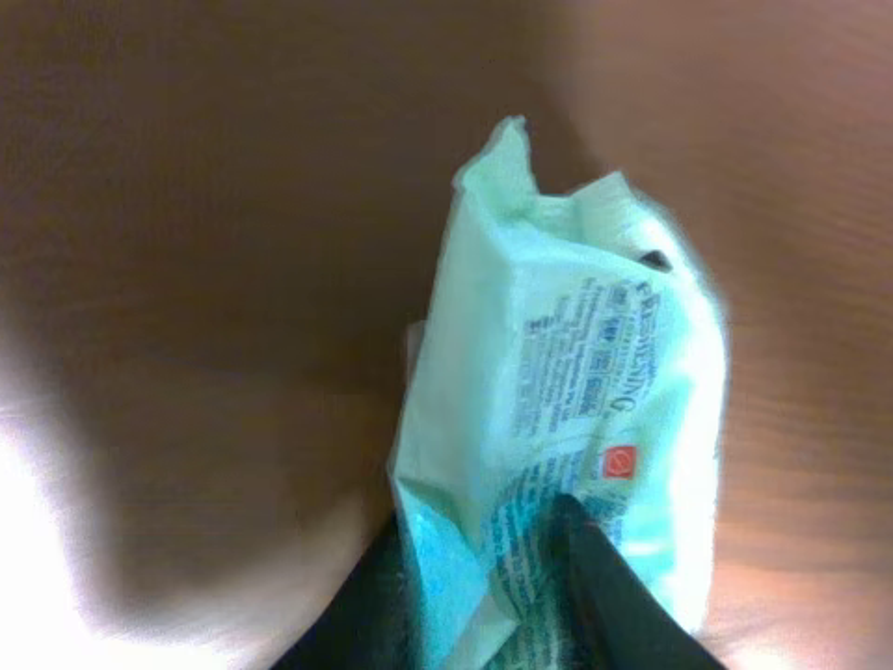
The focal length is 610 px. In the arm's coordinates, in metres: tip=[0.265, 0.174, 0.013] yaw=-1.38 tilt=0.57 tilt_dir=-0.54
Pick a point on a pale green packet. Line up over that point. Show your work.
Pale green packet: at (564, 399)
Going straight down, the gripper lands at: (473, 554)
Gap right in the image ≈ 0.007 m
Gap up in the image ≈ 0.026 m
Image right, in the arm's axes = (cos(yaw), sin(yaw)) = (cos(-1.38), sin(-1.38)) = (0.190, -0.982)
Image up, in the arm's axes = (-sin(yaw), cos(yaw)) = (0.982, 0.190)
Move = gap right × image right + gap up × image up = 0.007 × (0.190, -0.982) + 0.026 × (0.982, 0.190) = (0.027, -0.002) m
Target = tip + move = (0.265, 0.174) + (0.027, -0.002) = (0.292, 0.172) m
Distance to move = √(0.027² + (-0.002)²) = 0.027 m
Lined up already (within 0.02 m)? 0.027 ≥ 0.02, so no
